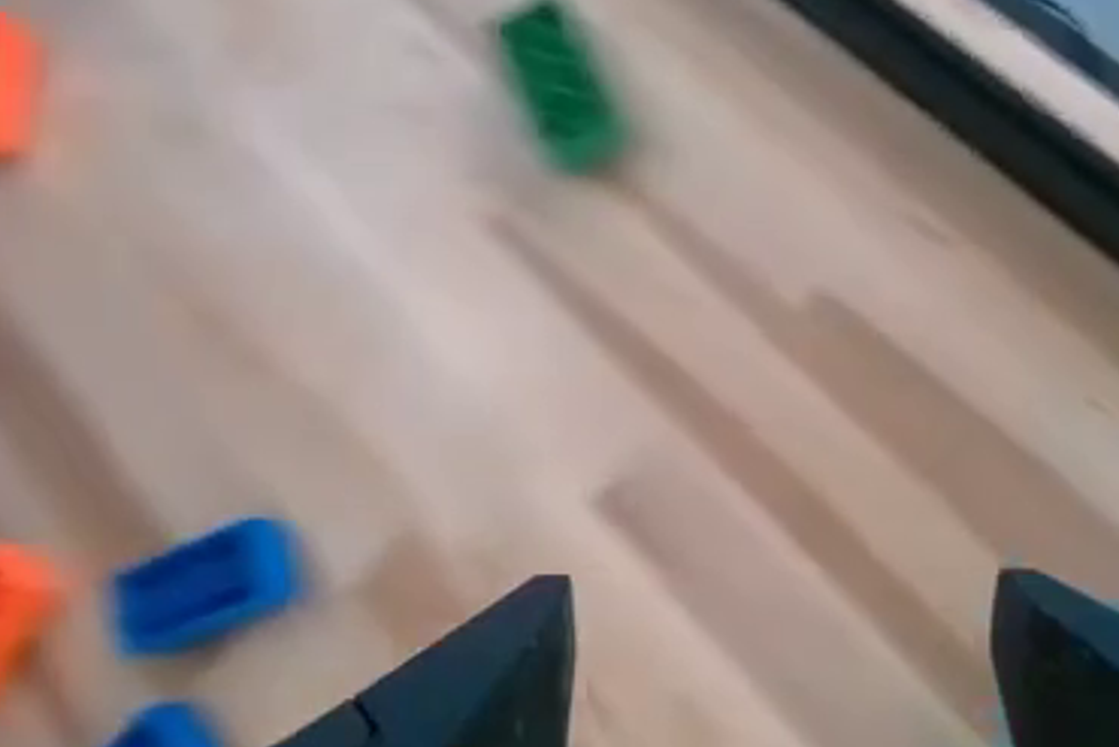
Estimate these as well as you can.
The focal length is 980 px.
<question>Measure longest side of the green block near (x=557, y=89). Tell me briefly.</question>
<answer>6.8 centimeters, roughly.</answer>
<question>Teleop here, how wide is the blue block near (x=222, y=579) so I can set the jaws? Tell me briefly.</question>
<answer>The blue block near (x=222, y=579): about 3.6 centimeters.</answer>
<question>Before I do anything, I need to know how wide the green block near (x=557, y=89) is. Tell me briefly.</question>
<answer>Best guess: 3.1 centimeters.</answer>
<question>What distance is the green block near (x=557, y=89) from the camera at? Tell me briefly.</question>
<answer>About 36.9 centimeters.</answer>
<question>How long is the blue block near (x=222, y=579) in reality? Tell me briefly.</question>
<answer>Roughly 7.3 centimeters at its longest.</answer>
